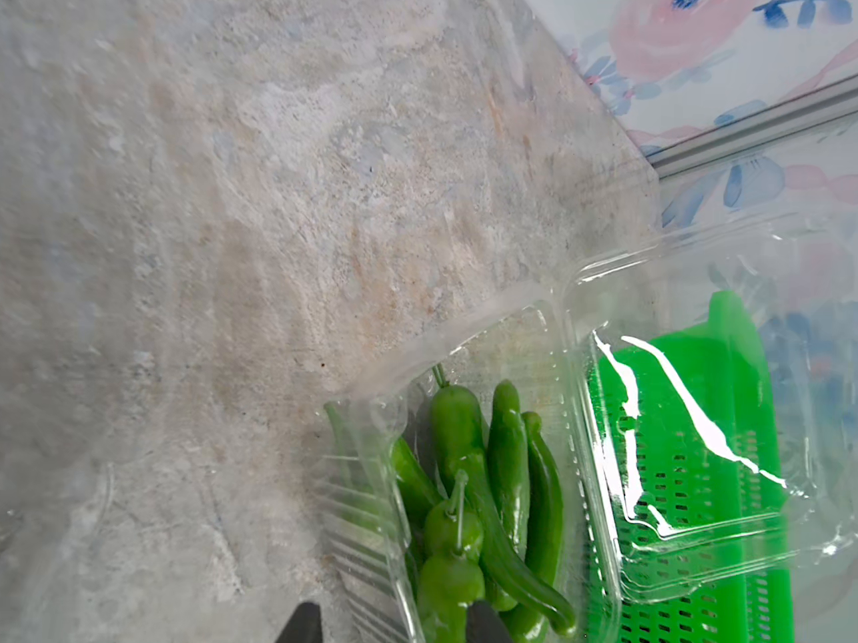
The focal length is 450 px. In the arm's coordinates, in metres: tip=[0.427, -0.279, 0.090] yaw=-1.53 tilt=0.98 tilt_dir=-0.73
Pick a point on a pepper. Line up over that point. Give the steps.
Pepper: at (527, 624)
Going straight down, the gripper lands at: (234, 558)
Gap right in the picture ≈ 0.098 m
Gap up in the picture ≈ -0.031 m
Picture right, in the arm's axes = (cos(yaw), sin(yaw)) = (cos(-1.53), sin(-1.53)) = (0.041, -0.999)
Picture up, in the arm's axes = (-sin(yaw), cos(yaw)) = (0.999, 0.041)
Move = gap right · picture right + gap up · picture up = 0.098 · (0.041, -0.999) + (-0.031) · (0.999, 0.041) = (-0.027, -0.099) m
Goal = tip + move = (0.427, -0.279) + (-0.027, -0.099) = (0.400, -0.378) m
Length of the move = √((-0.027)² + (-0.099)²) = 0.103 m
Lined up to begin with (within 0.02 m)? 0.103 ≥ 0.02, so no
